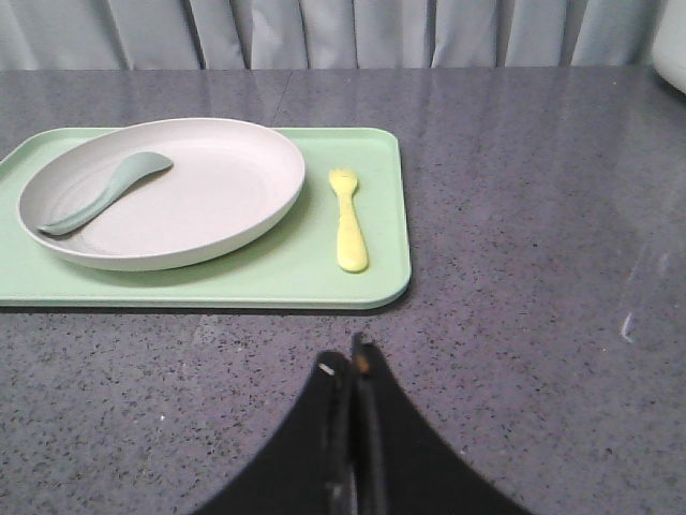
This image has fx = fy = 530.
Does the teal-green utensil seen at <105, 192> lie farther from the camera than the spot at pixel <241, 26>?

nope

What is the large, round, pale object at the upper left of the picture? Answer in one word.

Plate

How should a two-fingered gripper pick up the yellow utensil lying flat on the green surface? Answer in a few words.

Pinch across its narrow middle

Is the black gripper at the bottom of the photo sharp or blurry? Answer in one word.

Blurry

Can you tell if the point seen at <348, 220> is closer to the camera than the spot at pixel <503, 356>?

nope

